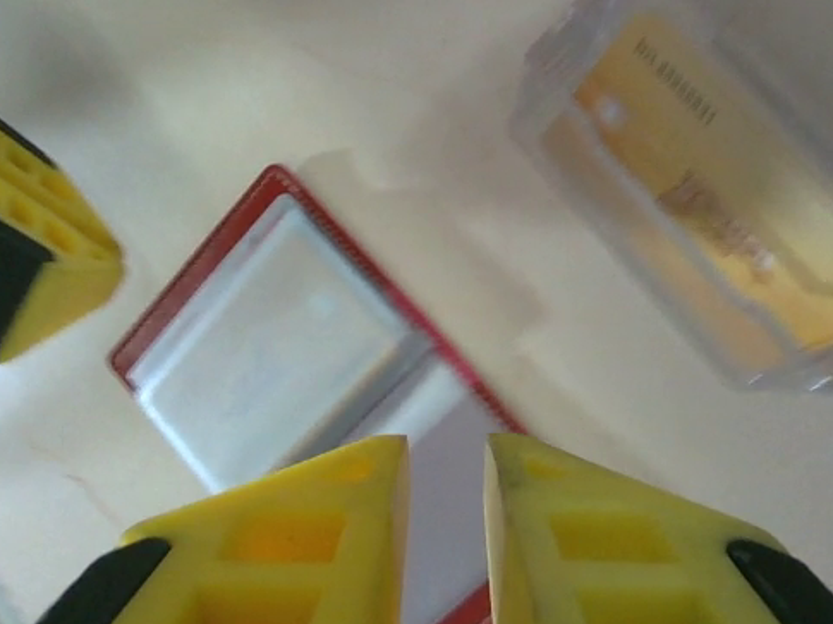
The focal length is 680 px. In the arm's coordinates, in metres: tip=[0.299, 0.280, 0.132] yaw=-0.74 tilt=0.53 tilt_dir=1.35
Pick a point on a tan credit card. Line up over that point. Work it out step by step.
Tan credit card: at (816, 231)
Where the gripper would land: (553, 335)
Offset right in the picture ~ 0.069 m
Offset up in the picture ~ 0.032 m
Picture right, in the arm's axes = (cos(yaw), sin(yaw)) = (cos(-0.74), sin(-0.74)) = (0.738, -0.674)
Picture up, in the arm's axes = (-sin(yaw), cos(yaw)) = (0.674, 0.738)
Move = offset right * picture right + offset up * picture up = 0.069 * (0.738, -0.674) + 0.032 * (0.674, 0.738) = (0.072, -0.023) m
New position = tip + move = (0.299, 0.280) + (0.072, -0.023) = (0.371, 0.257) m
Distance to move = sqrt(0.072**2 + (-0.023)**2) = 0.076 m
Lined up to begin with (within 0.02 m)? 0.076 >= 0.02, so no
